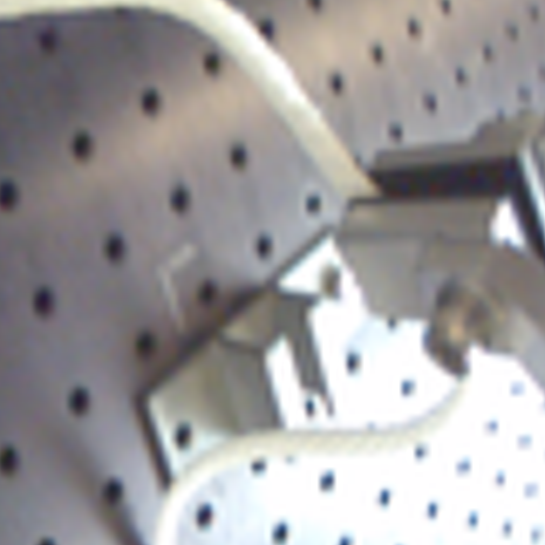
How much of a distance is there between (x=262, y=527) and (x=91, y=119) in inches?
4.75

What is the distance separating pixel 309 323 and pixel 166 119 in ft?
0.206

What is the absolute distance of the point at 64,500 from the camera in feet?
0.644

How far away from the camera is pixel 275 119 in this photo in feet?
0.778

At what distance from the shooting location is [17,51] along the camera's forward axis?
0.179m

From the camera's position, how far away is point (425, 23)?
28.5 centimetres

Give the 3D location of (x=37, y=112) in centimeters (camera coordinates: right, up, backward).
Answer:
(-6.3, 3.2, -18.4)

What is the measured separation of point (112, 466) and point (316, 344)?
0.067 metres

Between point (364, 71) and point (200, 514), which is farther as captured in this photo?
point (364, 71)

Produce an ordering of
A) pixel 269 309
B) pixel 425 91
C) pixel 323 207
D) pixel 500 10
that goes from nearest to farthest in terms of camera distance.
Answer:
pixel 269 309 → pixel 323 207 → pixel 425 91 → pixel 500 10

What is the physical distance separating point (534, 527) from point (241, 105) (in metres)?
0.258

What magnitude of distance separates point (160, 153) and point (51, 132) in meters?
0.035

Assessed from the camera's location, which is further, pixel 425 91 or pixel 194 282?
pixel 425 91

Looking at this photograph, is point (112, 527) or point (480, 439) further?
point (480, 439)

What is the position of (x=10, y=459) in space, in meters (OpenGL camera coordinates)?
(-0.073, -0.040, -0.191)

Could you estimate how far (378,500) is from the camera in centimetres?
29.1

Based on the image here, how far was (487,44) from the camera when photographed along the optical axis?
0.315 m

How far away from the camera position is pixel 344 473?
0.268m

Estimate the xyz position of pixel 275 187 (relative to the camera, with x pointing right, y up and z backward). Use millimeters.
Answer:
(1, 21, -239)

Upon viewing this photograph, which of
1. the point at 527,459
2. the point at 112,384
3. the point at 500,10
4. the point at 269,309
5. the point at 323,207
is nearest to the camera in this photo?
the point at 112,384

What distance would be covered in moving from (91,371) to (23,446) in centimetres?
2.6

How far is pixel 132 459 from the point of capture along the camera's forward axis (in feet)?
0.688

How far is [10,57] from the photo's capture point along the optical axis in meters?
0.178
